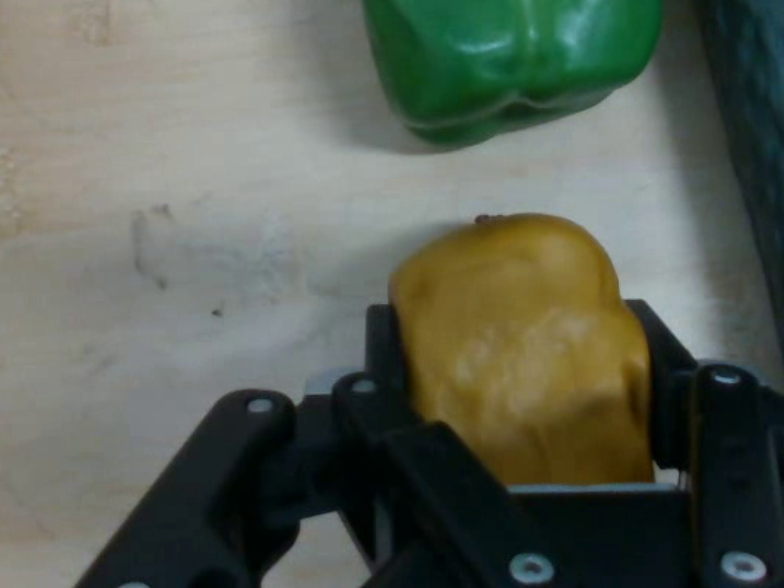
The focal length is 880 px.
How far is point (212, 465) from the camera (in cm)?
12.3
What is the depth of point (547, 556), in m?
0.093
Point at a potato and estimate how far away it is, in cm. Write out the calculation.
Location: (525, 337)
Edges: (407, 355), (646, 345)
Size in pixels = sqrt((646 - 407)**2 + (355 - 345)**2) = 239 px
Real size ~ 4.4 cm
Distance from the camera = focal length * real size / size in pixels = 880 * 4.4 / 239 = 16.2 cm
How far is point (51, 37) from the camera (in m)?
0.237
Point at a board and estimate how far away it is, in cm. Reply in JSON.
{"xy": [158, 189], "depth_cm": 23.0}
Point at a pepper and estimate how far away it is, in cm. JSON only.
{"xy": [511, 2], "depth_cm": 16.2}
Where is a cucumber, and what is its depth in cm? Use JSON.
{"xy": [774, 116], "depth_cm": 18.9}
